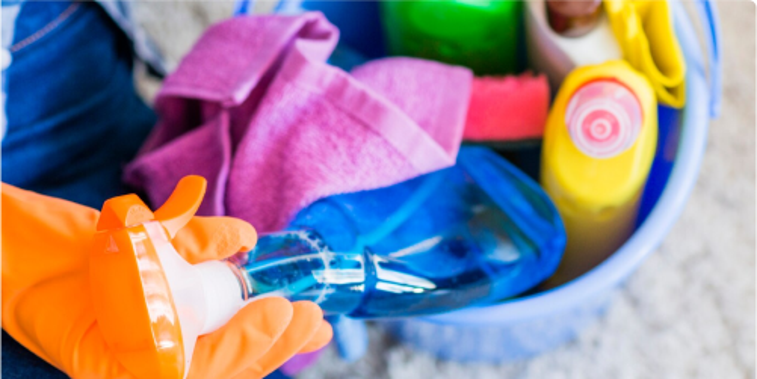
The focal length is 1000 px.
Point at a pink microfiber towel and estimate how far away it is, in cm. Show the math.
Location: (295, 121)
Edge pixels: (153, 133), (467, 106)
Span in the image = sqrt((467 - 153)^2 + (133 - 106)^2) = 315 px
True span: about 22.2 cm
Depth = focal length * true span / span in the image = 1000 * 22.2 / 315 = 70.5 cm
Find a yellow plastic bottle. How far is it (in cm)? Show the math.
Location: (599, 159)
Edge pixels: (580, 274), (612, 61)
Span in the image = sqrt((612 - 580)^2 + (274 - 61)^2) = 215 px
True span: about 14.6 cm
Depth = focal length * true span / span in the image = 1000 * 14.6 / 215 = 67.9 cm
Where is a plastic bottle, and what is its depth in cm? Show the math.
Location: (416, 243)
Edge pixels: (244, 274), (561, 222)
Span in the image = sqrt((561 - 244)^2 + (274 - 222)^2) = 321 px
True span: about 21.5 cm
Depth = focal length * true span / span in the image = 1000 * 21.5 / 321 = 67.0 cm
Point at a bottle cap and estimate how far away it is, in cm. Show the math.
Location: (603, 118)
Edge pixels: (597, 157), (609, 79)
Span in the image = sqrt((609 - 597)^2 + (157 - 79)^2) = 79 px
True span: about 5.3 cm
Depth = focal length * true span / span in the image = 1000 * 5.3 / 79 = 67.1 cm
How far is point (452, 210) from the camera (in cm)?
69.8
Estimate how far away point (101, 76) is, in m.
0.745
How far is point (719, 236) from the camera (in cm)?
87.5
